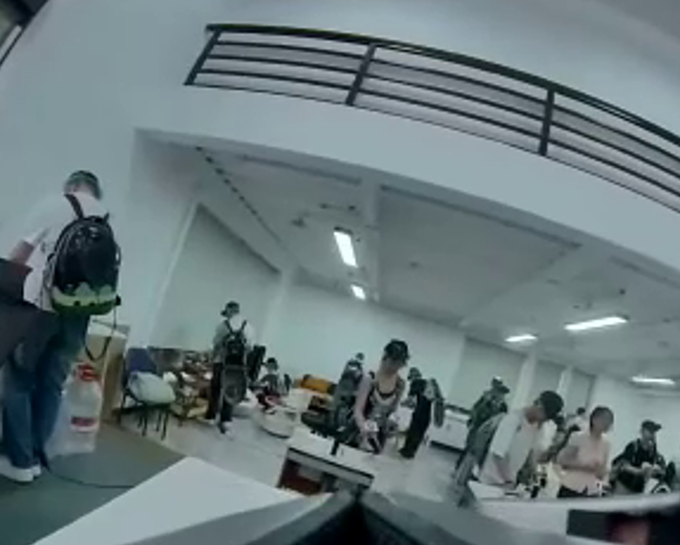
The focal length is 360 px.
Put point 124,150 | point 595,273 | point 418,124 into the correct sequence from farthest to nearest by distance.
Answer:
1. point 595,273
2. point 124,150
3. point 418,124

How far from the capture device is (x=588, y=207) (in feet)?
7.205

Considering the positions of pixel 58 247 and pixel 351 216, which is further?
pixel 351 216

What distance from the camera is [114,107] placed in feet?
8.419

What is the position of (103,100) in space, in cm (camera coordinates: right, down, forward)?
(-184.7, -139.0, 244.1)

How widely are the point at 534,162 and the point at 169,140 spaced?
116.20 inches

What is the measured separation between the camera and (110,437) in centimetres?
248.2

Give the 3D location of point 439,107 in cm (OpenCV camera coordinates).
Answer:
(77.6, -132.6, 270.0)

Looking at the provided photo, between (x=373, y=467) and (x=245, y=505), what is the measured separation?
163.9 cm

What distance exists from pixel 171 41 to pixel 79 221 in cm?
230.0

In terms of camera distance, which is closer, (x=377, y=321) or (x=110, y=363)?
(x=110, y=363)

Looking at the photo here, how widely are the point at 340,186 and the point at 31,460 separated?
3.205 metres

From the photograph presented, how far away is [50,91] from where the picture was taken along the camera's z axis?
79.09 inches

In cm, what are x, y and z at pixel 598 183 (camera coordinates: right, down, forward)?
(183.4, -68.5, 221.4)

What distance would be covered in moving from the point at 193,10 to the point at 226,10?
0.531 m

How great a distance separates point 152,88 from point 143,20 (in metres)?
0.596

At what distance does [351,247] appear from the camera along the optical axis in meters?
4.243

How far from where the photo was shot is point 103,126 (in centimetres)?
251.9

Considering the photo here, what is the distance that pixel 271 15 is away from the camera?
3.280m

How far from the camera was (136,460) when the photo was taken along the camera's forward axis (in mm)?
2252

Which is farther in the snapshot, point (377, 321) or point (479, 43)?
point (377, 321)

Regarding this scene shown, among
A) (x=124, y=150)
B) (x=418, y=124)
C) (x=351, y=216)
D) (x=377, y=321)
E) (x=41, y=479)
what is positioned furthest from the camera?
(x=377, y=321)

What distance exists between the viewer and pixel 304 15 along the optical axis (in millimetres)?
3219
